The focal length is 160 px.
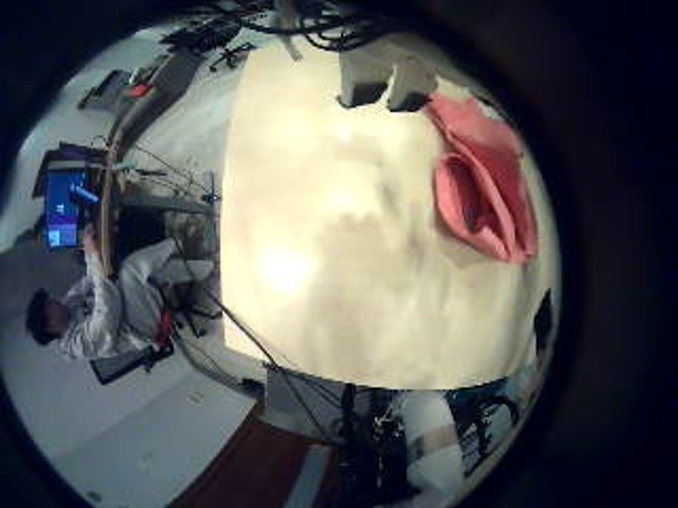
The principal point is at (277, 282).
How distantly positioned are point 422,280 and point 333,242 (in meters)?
0.130

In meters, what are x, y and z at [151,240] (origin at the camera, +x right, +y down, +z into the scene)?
(-1.225, -0.406, 1.266)

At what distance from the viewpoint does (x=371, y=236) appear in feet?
0.573

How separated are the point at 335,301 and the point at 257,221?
0.537 ft

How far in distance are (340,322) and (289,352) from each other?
0.339ft

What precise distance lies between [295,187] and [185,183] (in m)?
1.608

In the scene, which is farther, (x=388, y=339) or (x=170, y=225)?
(x=170, y=225)

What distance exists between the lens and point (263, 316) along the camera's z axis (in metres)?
0.261

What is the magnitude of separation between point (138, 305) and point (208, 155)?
131.8cm

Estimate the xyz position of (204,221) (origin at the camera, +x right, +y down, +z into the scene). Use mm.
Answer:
(-570, -477, 1132)

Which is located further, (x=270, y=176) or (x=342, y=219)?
(x=270, y=176)

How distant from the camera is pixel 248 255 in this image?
0.247m

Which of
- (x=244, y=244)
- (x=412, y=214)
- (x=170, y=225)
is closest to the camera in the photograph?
(x=412, y=214)

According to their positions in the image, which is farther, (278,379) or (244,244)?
(278,379)

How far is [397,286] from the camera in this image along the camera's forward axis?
0.570 feet

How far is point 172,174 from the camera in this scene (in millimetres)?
1296

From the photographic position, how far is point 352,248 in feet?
0.614

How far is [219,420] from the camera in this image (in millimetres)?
1052

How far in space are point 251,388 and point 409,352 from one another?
1.583m

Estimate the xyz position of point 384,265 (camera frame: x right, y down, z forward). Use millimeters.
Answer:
(135, -20, 176)

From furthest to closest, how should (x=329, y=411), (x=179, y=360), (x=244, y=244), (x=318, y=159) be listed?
(x=179, y=360), (x=329, y=411), (x=244, y=244), (x=318, y=159)

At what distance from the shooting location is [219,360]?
4.916 feet

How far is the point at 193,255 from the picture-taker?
1.259 m
